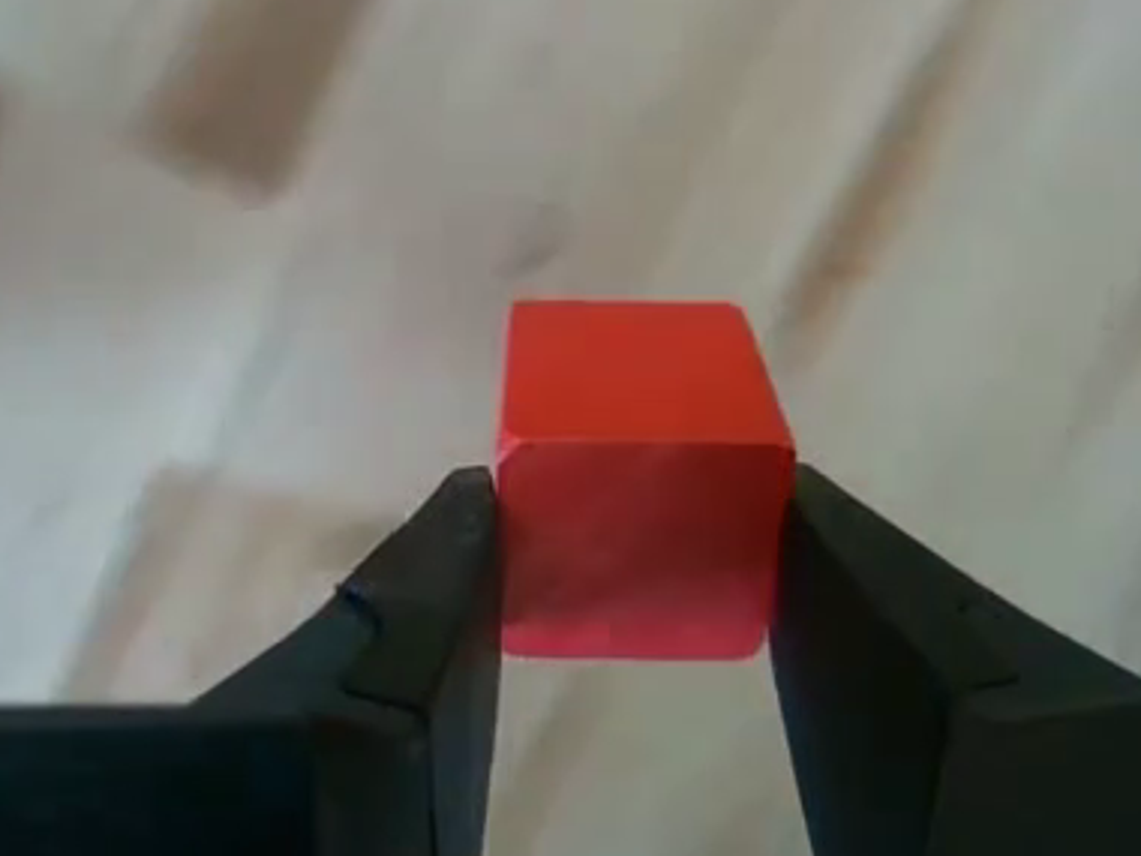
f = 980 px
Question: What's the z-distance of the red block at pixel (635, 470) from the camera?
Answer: 9.1 centimetres.

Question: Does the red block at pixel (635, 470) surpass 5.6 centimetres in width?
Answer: No.

